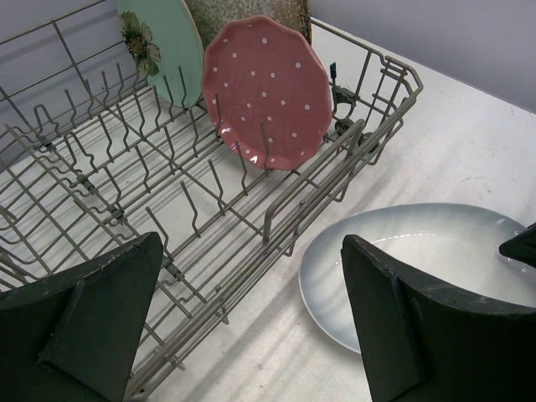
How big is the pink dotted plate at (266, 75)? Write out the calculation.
Physical span ~ 19.0 cm
Opposite edges: (224, 27), (309, 158)
Span in pixels = sqrt((309 - 224)**2 + (158 - 27)**2) = 156 px
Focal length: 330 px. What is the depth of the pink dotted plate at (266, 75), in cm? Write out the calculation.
Distance = focal length * physical span / span in pixels = 330 * 19.0 / 156 = 40.2 cm
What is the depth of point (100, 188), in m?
0.47
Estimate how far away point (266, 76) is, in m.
0.41
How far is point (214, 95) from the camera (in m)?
0.47
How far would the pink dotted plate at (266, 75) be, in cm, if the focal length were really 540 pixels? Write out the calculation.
Distance = focal length * physical span / span in pixels = 540 * 19.0 / 156 = 65.8 cm
